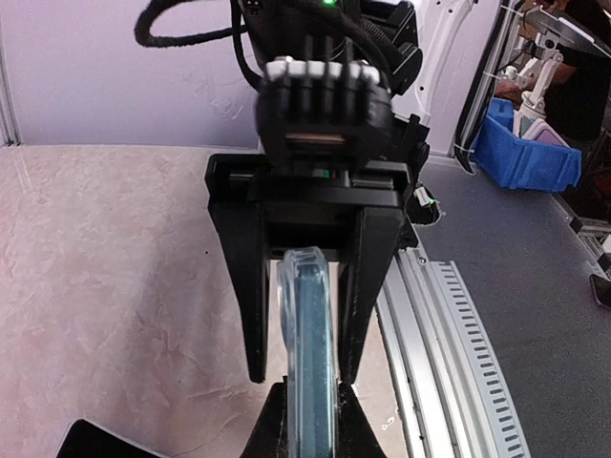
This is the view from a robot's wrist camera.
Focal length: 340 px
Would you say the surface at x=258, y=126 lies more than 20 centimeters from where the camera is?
no
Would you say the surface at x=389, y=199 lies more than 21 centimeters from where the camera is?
no
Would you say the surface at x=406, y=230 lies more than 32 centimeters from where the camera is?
yes
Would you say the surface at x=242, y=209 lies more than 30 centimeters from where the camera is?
no
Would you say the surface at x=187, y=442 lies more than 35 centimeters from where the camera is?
no
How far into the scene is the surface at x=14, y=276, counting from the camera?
29 centimeters
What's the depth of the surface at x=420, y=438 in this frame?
25 centimeters
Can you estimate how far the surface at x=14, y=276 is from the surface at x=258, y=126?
41 centimeters
